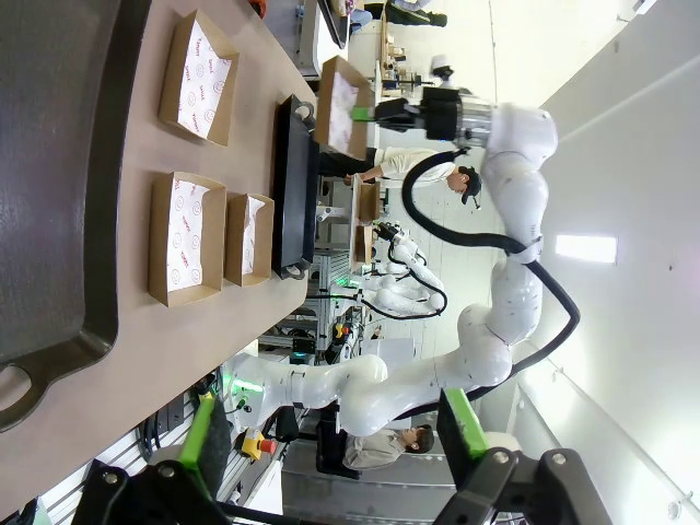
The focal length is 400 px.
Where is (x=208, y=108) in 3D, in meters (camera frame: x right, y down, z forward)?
(-0.179, -0.216, 0.479)

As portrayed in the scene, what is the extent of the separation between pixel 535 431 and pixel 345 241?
267.3cm

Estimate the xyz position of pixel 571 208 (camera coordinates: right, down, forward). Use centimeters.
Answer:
(203.6, -55.5, 310.0)

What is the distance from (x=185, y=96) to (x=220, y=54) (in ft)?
0.329

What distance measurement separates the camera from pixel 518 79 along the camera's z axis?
3872mm

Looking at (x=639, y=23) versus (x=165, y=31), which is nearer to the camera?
(x=165, y=31)

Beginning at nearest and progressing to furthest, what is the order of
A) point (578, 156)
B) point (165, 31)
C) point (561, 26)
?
1. point (165, 31)
2. point (578, 156)
3. point (561, 26)

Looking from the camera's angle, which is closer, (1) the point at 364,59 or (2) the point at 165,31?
(2) the point at 165,31

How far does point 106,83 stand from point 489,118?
0.548m

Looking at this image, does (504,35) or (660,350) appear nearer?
(660,350)

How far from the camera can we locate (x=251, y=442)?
1.043 m

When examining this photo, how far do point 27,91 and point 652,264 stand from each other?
8.828 ft

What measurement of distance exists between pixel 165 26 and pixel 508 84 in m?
4.525

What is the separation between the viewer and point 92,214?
293 millimetres

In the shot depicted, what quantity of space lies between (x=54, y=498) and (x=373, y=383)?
2.468ft

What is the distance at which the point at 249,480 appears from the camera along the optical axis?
1.082 m

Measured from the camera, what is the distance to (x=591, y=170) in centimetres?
272.1

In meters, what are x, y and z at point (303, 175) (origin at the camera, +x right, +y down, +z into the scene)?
(-0.096, -0.235, 0.959)

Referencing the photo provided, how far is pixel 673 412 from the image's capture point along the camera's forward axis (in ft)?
4.834

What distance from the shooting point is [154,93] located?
38.0 cm

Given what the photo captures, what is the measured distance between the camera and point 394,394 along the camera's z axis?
2.968 ft

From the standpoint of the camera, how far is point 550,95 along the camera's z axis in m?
3.511

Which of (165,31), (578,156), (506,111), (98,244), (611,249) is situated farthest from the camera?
(578,156)
